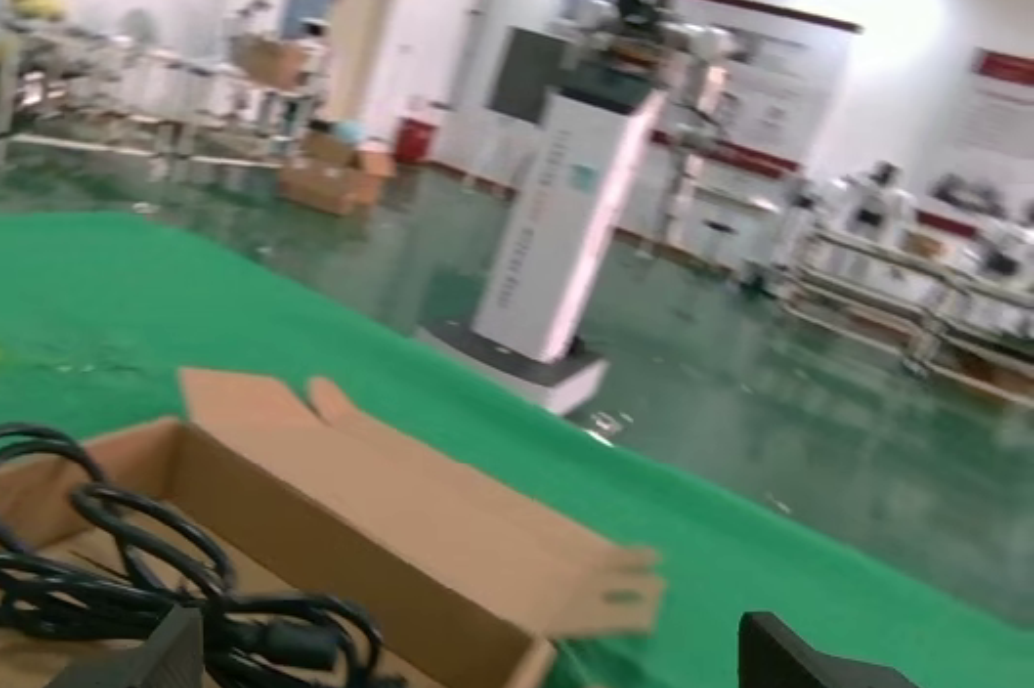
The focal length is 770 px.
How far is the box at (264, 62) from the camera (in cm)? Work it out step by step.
Physical span ≈ 48.3 cm
Opposite edges: (235, 58), (304, 69)
Span in pixels = √((304 − 235)² + (69 − 58)²) = 70 px
Distance from the camera = focal length × physical span / span in pixels = 770 × 48.3 / 70 = 531.3 cm
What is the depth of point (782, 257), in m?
6.102
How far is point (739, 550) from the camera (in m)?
0.602
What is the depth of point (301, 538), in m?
0.416
